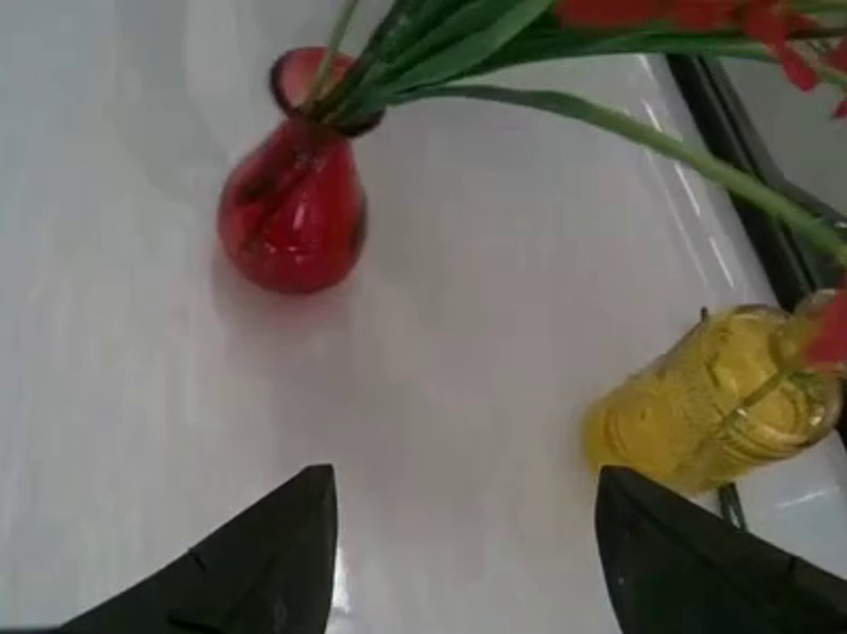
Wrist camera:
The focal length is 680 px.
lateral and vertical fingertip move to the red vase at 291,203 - 2.3 inches to the left / 1.0 inches up
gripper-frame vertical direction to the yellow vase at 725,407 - down
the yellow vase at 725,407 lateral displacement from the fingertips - 4.5 inches to the right
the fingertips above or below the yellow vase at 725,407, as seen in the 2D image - below
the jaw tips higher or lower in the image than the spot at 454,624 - higher
